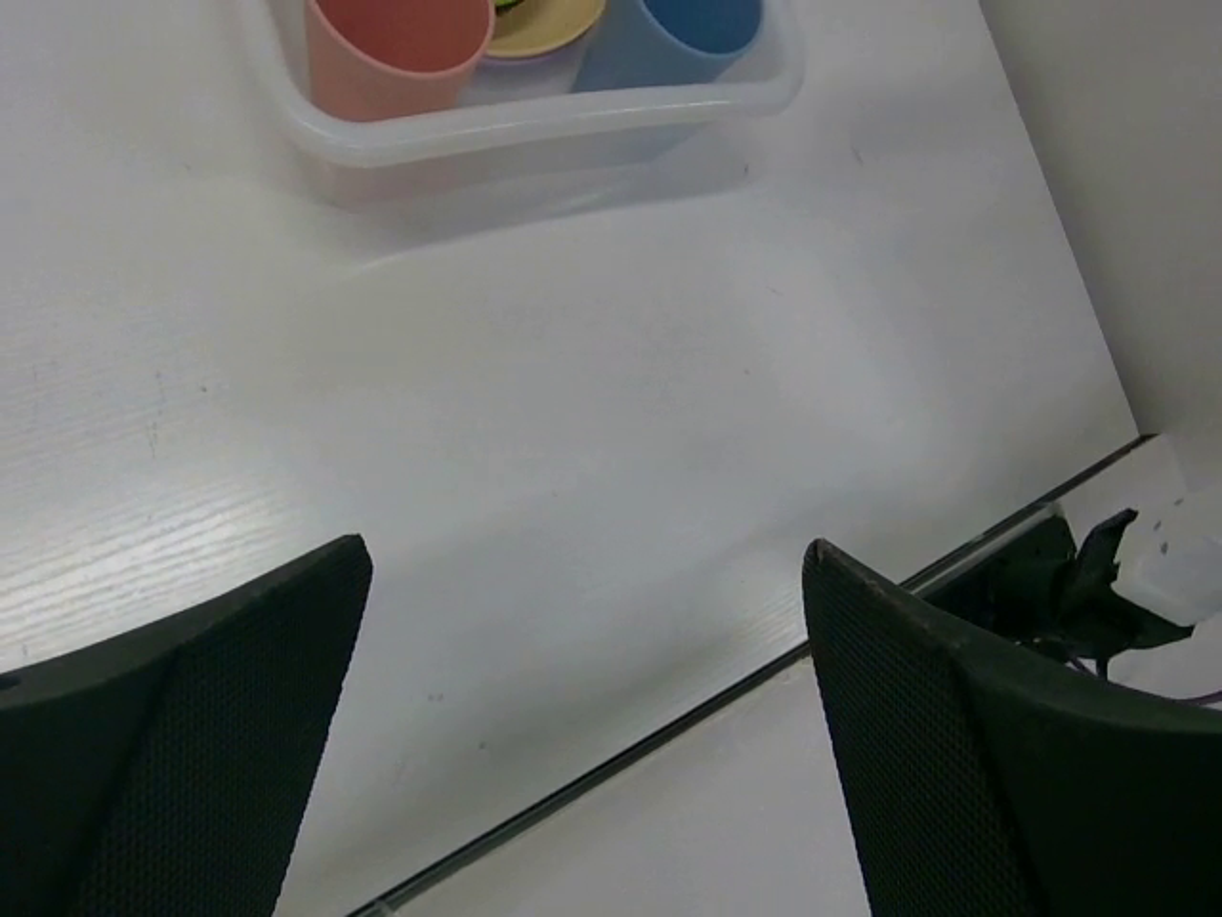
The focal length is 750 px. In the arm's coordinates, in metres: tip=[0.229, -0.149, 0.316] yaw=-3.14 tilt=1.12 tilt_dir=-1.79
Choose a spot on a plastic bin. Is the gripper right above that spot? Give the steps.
Plastic bin: at (520, 123)
Where the gripper would land: (379, 588)
Gap right in the picture ~ 0.033 m
Gap up in the picture ~ 0.218 m
Picture right, in the arm's axes = (cos(yaw), sin(yaw)) = (cos(-3.14), sin(-3.14)) = (-1.000, -0.002)
Picture up, in the arm's axes = (-sin(yaw), cos(yaw)) = (0.002, -1.000)
Move = gap right * picture right + gap up * picture up = 0.033 * (-1.000, -0.002) + 0.218 * (0.002, -1.000) = (-0.033, -0.218) m
Goal = tip + move = (0.229, -0.149) + (-0.033, -0.218) = (0.196, -0.367) m
Distance to move = sqrt((-0.033)**2 + (-0.218)**2) = 0.220 m
Lined up (within 0.02 m)? 0.220 >= 0.02, so no
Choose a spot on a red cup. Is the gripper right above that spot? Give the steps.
Red cup: at (384, 37)
Where the gripper would land: (379, 588)
Gap right in the picture ~ -0.028 m
Gap up in the picture ~ 0.290 m
Picture right, in the arm's axes = (cos(yaw), sin(yaw)) = (cos(-3.14), sin(-3.14)) = (-1.000, -0.002)
Picture up, in the arm's axes = (-sin(yaw), cos(yaw)) = (0.002, -1.000)
Move = gap right * picture right + gap up * picture up = -0.028 * (-1.000, -0.002) + 0.290 * (0.002, -1.000) = (0.029, -0.290) m
Goal = tip + move = (0.229, -0.149) + (0.029, -0.290) = (0.258, -0.439) m
Distance to move = sqrt(0.029**2 + (-0.290)**2) = 0.291 m
Lined up (within 0.02 m)? 0.291 >= 0.02, so no
